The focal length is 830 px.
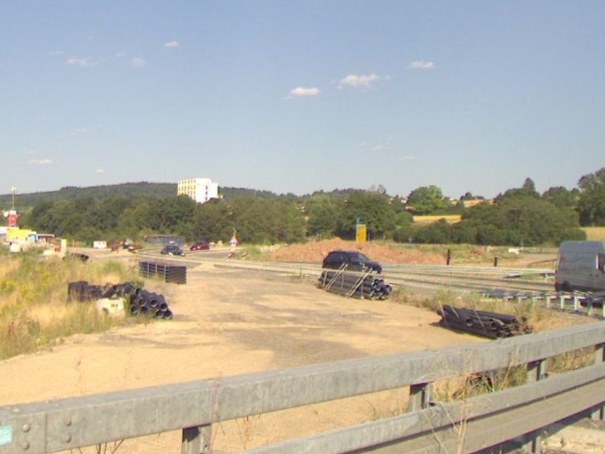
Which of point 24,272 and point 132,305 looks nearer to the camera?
point 132,305

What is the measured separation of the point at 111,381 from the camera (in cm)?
1369

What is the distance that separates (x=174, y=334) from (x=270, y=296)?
684 inches

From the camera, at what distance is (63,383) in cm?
1330

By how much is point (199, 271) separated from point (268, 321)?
2760 cm

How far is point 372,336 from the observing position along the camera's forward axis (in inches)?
1033

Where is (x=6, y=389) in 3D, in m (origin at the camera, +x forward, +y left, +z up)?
(12.46, 4.67, -2.48)

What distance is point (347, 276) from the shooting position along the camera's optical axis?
46.8m

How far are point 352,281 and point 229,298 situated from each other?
8620 mm

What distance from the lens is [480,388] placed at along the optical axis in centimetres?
1191

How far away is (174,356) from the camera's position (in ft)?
58.7

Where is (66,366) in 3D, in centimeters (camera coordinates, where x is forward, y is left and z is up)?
(1543, 454, -260)

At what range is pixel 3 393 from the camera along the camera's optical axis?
473 inches

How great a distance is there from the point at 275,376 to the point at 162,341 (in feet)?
24.3

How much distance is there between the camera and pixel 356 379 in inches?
602

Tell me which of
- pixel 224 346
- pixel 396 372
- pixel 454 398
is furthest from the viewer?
pixel 224 346

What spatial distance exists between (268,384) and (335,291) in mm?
32200

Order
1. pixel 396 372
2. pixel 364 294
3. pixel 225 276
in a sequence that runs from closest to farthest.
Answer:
pixel 396 372, pixel 364 294, pixel 225 276

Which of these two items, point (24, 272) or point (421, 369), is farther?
point (24, 272)

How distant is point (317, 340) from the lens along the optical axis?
23414mm

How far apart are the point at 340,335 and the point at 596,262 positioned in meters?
14.7

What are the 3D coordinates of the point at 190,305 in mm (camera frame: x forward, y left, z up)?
(36671, 4976, -3358)
